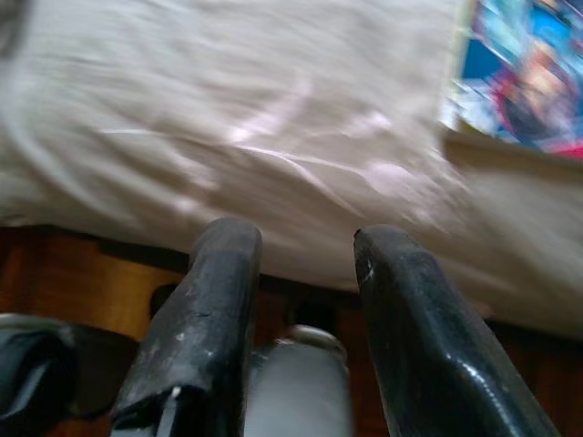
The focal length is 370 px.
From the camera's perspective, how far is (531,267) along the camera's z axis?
24.1cm

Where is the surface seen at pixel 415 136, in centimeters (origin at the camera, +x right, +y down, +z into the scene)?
(8.5, -5.3, 24.2)

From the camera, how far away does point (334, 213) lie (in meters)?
0.251

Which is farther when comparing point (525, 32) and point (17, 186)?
point (17, 186)

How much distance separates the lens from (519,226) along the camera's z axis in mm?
234

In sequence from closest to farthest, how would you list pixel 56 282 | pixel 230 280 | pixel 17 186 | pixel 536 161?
pixel 230 280
pixel 536 161
pixel 17 186
pixel 56 282

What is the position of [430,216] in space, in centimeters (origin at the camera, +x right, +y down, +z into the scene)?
(9.5, 0.1, 24.1)

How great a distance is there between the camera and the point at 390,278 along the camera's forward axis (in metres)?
0.073

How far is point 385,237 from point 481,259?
194 mm

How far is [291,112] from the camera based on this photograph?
0.252 meters

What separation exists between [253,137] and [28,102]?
171mm

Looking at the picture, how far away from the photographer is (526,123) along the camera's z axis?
0.764 ft

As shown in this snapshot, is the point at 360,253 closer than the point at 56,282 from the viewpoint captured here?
Yes

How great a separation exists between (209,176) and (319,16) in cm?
14.0

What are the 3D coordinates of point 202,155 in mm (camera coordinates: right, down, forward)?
(-60, -42, 256)

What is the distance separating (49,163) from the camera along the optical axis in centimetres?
27.0

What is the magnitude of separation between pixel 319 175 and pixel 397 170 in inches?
2.05

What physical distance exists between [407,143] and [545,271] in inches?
4.98

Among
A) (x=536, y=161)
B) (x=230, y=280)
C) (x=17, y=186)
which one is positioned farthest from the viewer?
(x=17, y=186)

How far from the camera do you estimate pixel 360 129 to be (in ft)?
0.808

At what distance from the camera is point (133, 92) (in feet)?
0.863

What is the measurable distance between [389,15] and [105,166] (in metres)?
0.233
